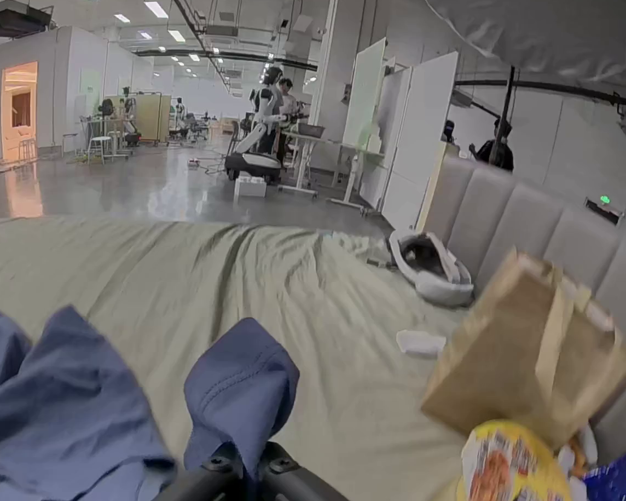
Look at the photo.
1. What is the distance between the camera and the spot at pixel (x=143, y=306) in centimetres? Reply in plain English.
I'd estimate 45.5 cm.
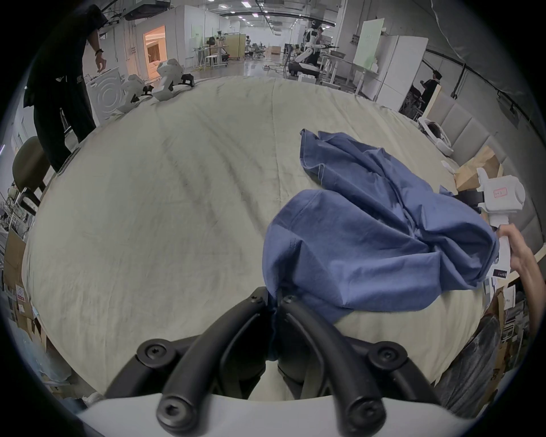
2. What is the distance between the camera and the spot at pixel (x=302, y=119) in centimetres? Reply in plain English.
I'd estimate 34.3 cm.
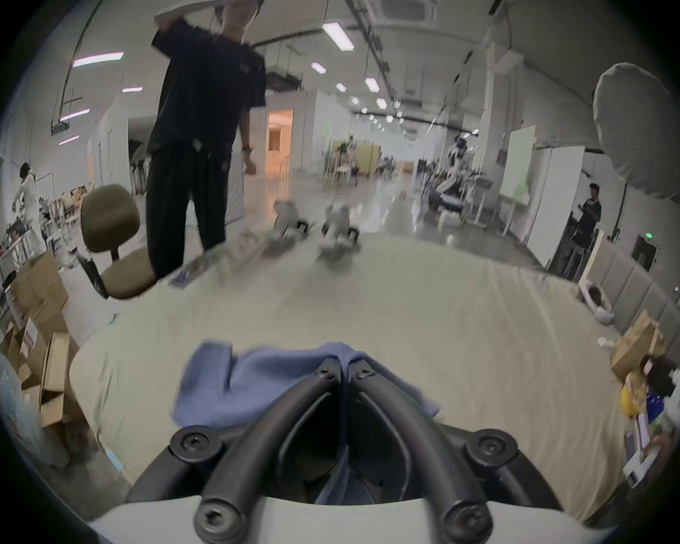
3. What is the distance between the camera and the spot at pixel (x=379, y=197) in centimetres? Reply in plain English.
I'd estimate 441.4 cm.
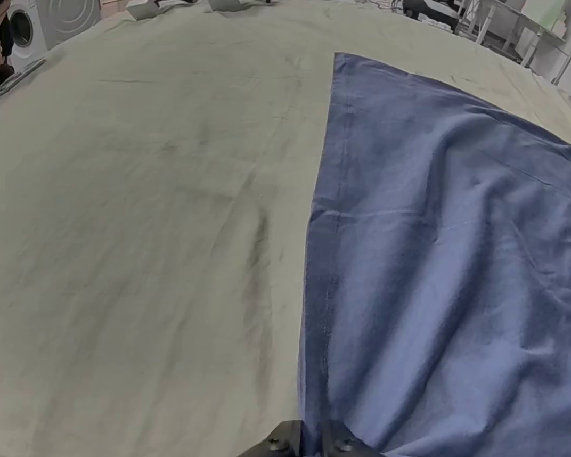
4. What is the distance between the camera and the spot at pixel (x=478, y=378) in centimetres? Reply in plain English.
I'd estimate 14.0 cm.
